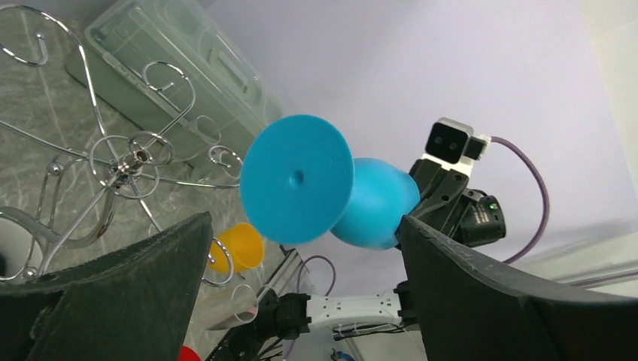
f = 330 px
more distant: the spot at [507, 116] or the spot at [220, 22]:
the spot at [220, 22]
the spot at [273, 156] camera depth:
184 mm
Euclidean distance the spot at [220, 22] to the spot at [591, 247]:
1105 mm
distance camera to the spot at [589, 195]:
753 mm
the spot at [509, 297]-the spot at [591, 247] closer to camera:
the spot at [509, 297]
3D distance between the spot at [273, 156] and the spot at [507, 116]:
744 mm
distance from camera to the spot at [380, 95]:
809 mm
